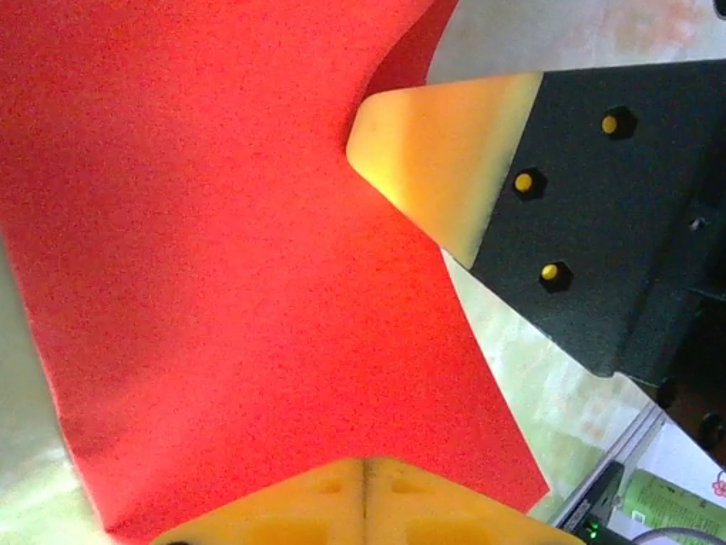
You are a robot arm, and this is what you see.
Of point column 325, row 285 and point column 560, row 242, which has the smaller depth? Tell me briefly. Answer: Point column 560, row 242, I think.
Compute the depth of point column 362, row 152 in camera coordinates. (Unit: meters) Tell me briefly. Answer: It's roughly 0.117 metres from the lens.
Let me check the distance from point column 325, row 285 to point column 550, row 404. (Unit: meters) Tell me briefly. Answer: Around 0.206 metres, point to point.
